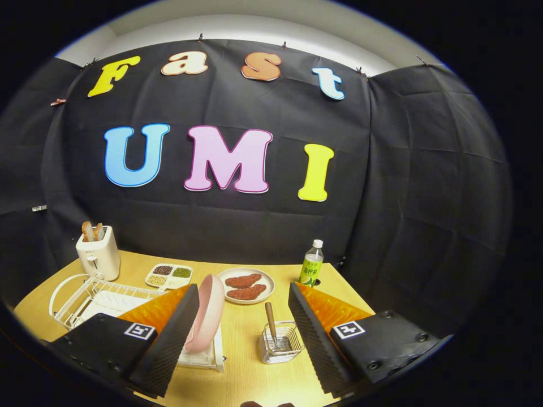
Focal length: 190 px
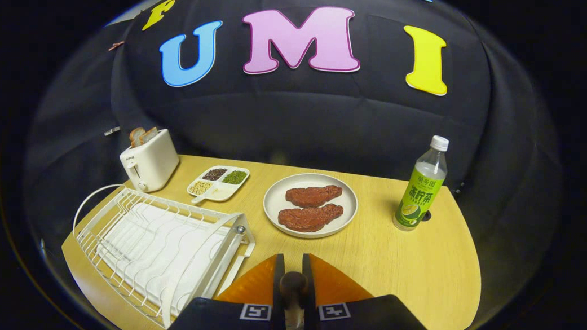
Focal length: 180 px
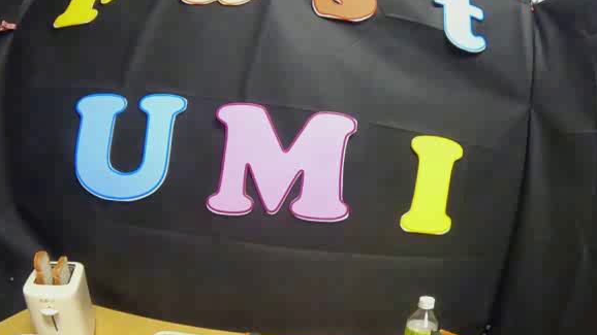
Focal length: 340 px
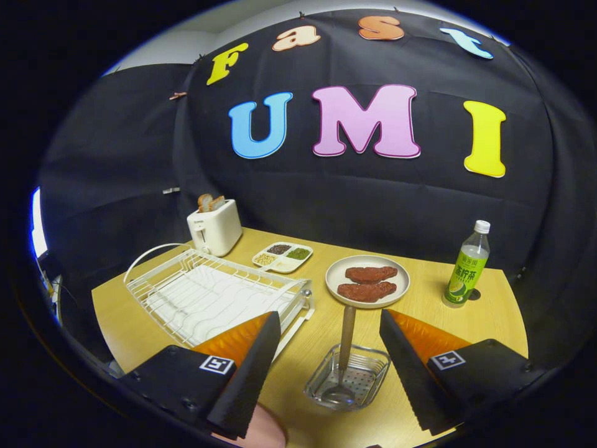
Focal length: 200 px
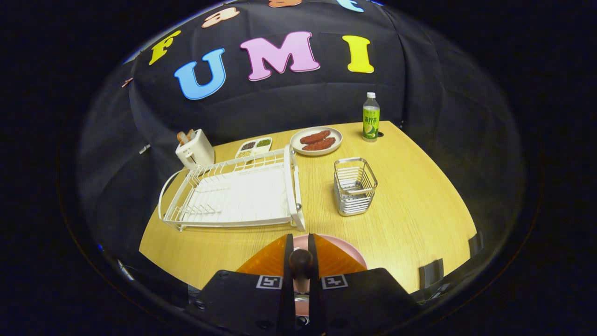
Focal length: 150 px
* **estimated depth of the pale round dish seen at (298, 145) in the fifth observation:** 0.558 m
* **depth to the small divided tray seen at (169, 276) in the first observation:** 0.505 m
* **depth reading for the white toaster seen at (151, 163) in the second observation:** 0.425 m
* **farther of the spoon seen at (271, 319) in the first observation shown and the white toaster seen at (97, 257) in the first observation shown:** the white toaster
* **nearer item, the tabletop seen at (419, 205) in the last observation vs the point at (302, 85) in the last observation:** the tabletop seen at (419, 205) in the last observation
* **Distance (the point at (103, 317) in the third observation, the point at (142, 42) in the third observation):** 0.808 m
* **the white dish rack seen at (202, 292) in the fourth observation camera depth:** 0.453 m
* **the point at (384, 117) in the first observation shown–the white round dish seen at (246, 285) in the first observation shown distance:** 1.150 m
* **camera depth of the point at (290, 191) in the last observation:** 0.261 m
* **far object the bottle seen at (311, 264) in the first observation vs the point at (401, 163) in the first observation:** the point at (401, 163) in the first observation
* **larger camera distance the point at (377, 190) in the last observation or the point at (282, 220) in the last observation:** the point at (377, 190) in the last observation
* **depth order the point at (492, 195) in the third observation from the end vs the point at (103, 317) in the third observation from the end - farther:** the point at (492, 195) in the third observation from the end
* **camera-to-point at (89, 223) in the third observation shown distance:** 0.759 m
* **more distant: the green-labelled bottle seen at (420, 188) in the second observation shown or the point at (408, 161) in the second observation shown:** the point at (408, 161) in the second observation shown
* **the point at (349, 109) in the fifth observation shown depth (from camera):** 0.703 m
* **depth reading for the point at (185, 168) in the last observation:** 0.637 m
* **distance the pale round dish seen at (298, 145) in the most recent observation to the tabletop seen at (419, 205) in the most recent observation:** 0.455 m
